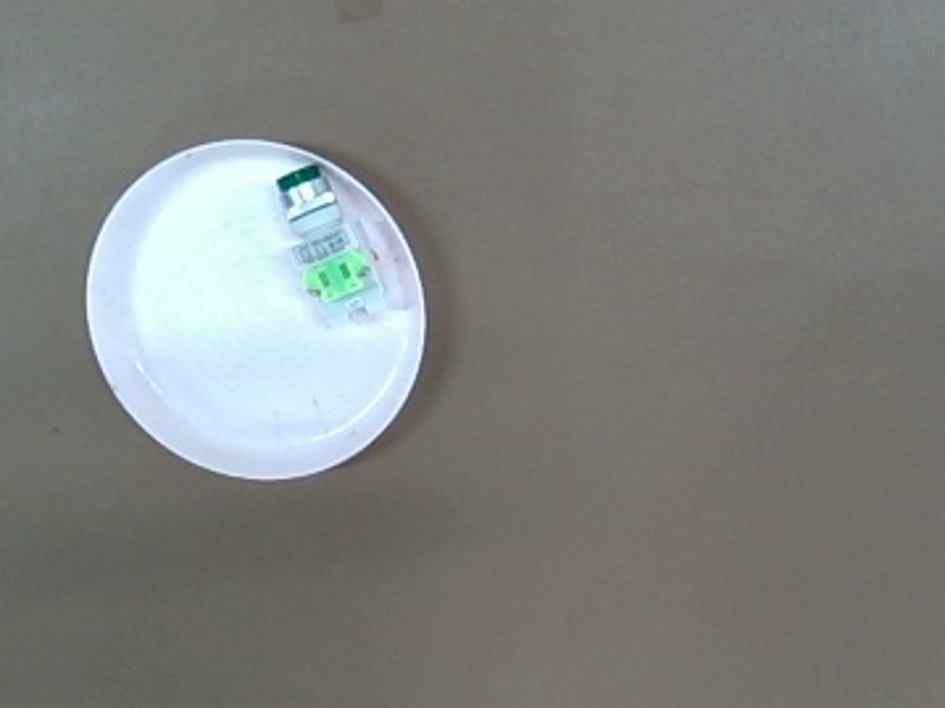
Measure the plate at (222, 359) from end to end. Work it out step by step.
Real span ≈ 18.6 cm
Opposite edges: (256, 140), (256, 477)
Span in pixels = 477 − 140 = 337 px
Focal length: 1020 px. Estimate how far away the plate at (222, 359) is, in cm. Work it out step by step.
Depth = focal length × real span / span in pixels = 1020 × 18.6 / 337 = 56.3 cm
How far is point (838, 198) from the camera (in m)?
0.536
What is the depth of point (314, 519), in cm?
59.3
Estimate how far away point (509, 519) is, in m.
0.587
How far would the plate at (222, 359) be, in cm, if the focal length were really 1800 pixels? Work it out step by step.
Depth = focal length × real span / span in pixels = 1800 × 18.6 / 337 = 99.3 cm
